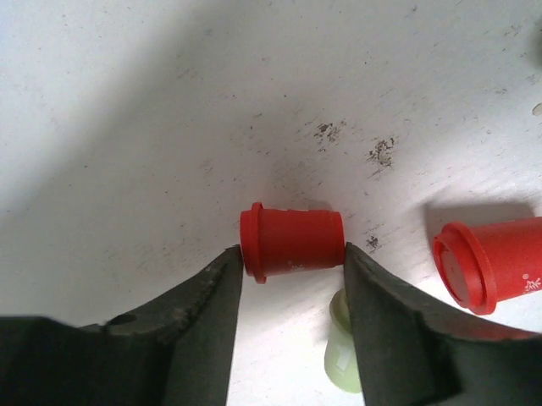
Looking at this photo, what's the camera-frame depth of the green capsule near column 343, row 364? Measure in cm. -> 14.4 cm
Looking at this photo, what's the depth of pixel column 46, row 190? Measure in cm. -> 19.8 cm
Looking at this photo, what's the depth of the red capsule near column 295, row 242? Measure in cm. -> 13.0 cm
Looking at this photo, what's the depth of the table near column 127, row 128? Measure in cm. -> 17.3 cm
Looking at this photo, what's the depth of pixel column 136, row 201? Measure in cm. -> 18.2 cm
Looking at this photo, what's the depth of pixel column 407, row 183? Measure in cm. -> 14.3 cm
